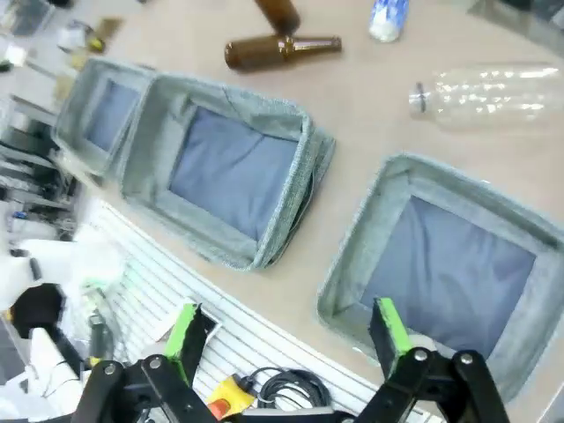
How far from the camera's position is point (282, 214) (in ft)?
1.25

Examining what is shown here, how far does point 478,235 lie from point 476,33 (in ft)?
1.09

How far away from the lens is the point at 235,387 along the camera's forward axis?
57.1 centimetres

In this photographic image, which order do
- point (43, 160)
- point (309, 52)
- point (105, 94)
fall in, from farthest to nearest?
point (43, 160) → point (105, 94) → point (309, 52)

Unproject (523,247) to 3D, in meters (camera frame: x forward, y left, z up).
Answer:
(0.330, -0.315, -0.039)

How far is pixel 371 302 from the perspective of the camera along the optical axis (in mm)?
402

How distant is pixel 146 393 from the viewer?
0.284 ft

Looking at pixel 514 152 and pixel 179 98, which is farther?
pixel 179 98

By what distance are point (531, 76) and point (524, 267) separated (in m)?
0.30

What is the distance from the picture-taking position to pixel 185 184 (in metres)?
0.54

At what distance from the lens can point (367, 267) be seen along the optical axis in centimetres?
40.9

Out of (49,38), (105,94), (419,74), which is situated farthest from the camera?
(49,38)

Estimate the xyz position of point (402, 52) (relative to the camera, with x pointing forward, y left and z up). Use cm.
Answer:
(43.1, -19.0, 26.0)

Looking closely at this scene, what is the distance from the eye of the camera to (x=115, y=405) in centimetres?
7.7

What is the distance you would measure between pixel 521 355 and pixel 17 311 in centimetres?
243.5

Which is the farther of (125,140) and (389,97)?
(125,140)

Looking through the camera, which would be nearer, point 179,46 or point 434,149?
point 434,149

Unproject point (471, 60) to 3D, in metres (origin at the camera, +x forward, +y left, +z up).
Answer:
(0.390, -0.295, 0.244)

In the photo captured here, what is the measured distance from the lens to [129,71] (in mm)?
614

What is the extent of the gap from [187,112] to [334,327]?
430mm

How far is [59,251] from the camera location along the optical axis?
656 millimetres

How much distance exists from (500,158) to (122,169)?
57.7 cm

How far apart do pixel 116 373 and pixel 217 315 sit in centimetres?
59.2
